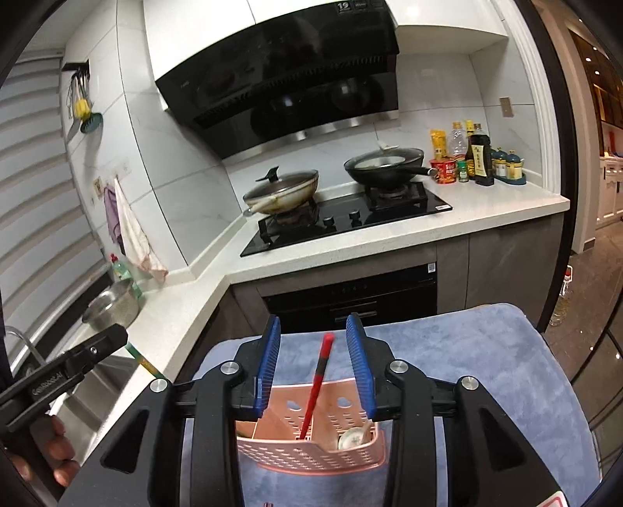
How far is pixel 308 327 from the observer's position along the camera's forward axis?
2.844 ft

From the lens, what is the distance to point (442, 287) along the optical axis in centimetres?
73.4

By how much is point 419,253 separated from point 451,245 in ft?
0.364

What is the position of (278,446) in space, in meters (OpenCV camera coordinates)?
(-0.033, 0.173, 0.177)

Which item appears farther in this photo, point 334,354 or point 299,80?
point 299,80

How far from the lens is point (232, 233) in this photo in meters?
1.101

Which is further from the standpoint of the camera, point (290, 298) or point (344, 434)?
point (290, 298)

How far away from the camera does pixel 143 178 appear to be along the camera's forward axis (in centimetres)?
62.4

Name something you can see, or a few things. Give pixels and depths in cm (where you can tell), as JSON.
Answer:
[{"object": "small white spoon", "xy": [352, 437], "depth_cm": 23.7}, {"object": "basket", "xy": [312, 448], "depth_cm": 17.4}, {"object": "towel", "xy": [487, 351], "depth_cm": 29.9}, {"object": "red chopstick", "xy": [316, 384]}]

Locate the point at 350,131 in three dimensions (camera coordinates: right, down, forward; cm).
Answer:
(18.0, -62.5, 102.7)

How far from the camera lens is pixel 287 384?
15.42 inches

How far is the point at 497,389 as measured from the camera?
0.758 feet

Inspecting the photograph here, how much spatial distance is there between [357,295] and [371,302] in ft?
0.195

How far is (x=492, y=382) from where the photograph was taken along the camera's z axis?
0.246m

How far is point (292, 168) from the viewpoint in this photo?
114.3 cm

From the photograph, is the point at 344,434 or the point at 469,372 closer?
the point at 344,434

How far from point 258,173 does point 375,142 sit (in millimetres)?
611

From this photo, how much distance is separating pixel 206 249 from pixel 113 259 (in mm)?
433
